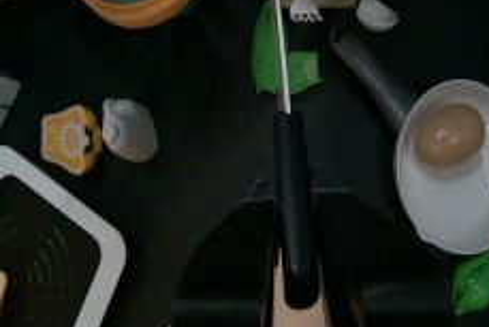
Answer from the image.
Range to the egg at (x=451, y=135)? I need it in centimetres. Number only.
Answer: 28.1
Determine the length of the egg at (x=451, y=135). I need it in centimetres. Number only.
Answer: 5.4
